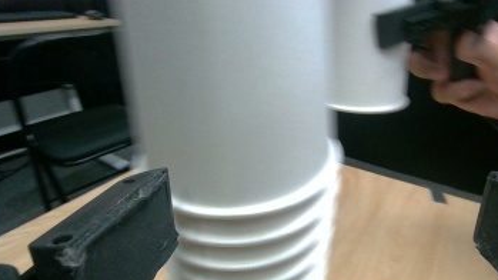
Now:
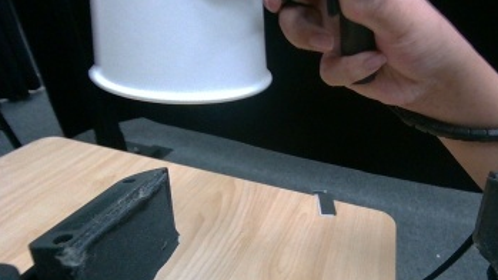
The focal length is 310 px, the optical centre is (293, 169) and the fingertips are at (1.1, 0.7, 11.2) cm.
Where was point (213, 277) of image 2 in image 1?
[351, 234]
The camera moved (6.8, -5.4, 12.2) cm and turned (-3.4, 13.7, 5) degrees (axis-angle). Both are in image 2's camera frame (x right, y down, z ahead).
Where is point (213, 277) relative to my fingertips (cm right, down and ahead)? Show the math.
In image 1: (351, 234)
Lens distortion: small
Without the rotation = (351, 234) rotated by (3.4, -13.7, -5) degrees = (281, 212)
Shift in x = 281 − 213 = 68 px
Pixels from centre = 281 − 293 = -12 px
Depth = (focal length × move right − pixels from centre × move ahead) ÷ shift = (310 × 6.8 − (-12) × 12.2) ÷ 68 = (2108 − (-146.4)) ÷ 68 = 2254.4 ÷ 68 = 33.2 cm
Right of the camera ≈ -8.7 cm
Down from the camera ≈ 11.7 cm
From the fingertips = (right, down, depth) − fingertips = (-8.7, 11.7, 33.2) − (1.1, 0.7, 11.2) = (-9.8, 11.0, 22.0) cm
Would closing now pinch that exact spot? no
